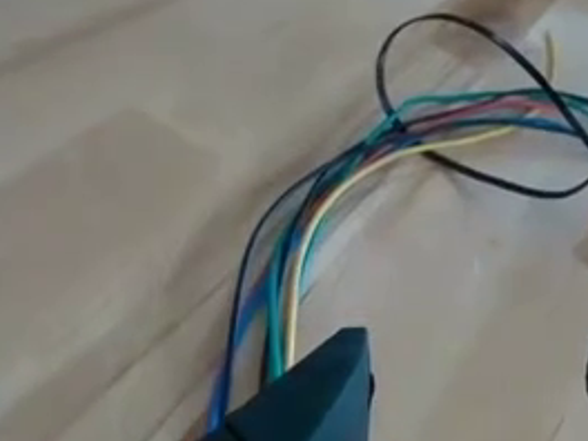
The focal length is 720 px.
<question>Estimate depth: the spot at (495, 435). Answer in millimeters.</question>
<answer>Approximately 206 millimeters.</answer>
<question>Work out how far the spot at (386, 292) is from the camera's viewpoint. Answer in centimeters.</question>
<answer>Approximately 23.3 centimeters.</answer>
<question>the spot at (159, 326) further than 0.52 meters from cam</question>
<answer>No.</answer>
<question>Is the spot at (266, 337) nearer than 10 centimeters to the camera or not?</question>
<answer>No.</answer>
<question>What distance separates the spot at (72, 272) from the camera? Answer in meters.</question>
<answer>Approximately 0.214 meters.</answer>
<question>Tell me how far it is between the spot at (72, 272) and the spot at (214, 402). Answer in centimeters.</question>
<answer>Approximately 5.4 centimeters.</answer>
